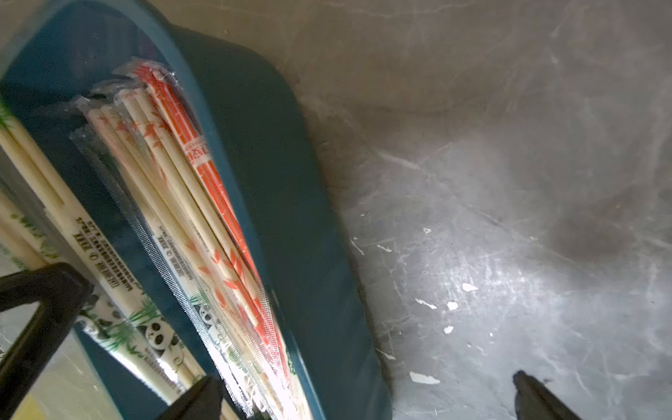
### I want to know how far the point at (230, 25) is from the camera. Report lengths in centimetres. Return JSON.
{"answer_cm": 15.8}

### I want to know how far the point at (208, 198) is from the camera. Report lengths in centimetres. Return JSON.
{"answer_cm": 16.4}

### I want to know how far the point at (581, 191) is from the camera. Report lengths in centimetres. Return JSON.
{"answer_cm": 10.7}

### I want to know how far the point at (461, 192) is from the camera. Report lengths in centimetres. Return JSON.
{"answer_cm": 12.7}

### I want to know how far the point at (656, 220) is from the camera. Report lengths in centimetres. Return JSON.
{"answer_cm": 9.9}

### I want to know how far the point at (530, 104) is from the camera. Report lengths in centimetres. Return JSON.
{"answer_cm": 10.7}

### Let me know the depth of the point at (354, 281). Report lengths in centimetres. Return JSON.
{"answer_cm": 16.5}

